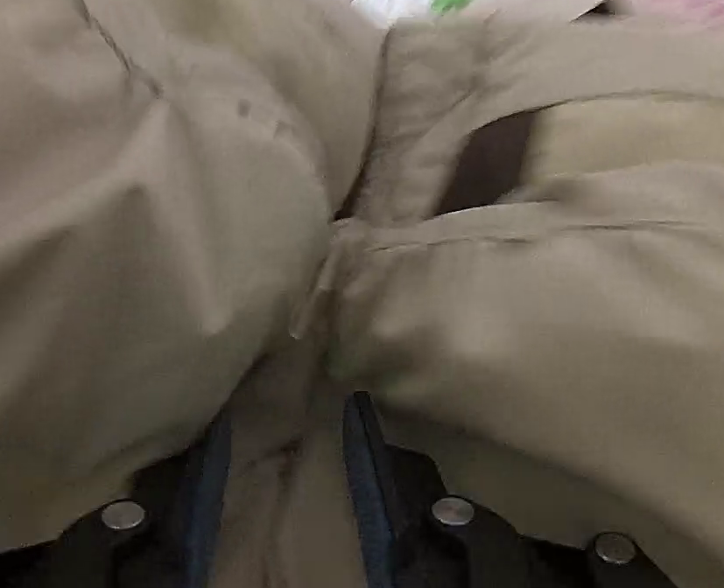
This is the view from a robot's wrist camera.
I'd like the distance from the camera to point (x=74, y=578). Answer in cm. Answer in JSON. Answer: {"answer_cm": 5.3}
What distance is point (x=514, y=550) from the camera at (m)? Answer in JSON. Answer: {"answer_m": 0.065}
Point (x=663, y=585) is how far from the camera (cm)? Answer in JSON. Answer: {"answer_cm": 5.7}
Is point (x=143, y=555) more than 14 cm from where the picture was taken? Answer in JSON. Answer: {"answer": false}
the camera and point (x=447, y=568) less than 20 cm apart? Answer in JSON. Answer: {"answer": true}
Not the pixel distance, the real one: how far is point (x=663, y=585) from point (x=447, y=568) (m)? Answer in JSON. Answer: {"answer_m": 0.031}
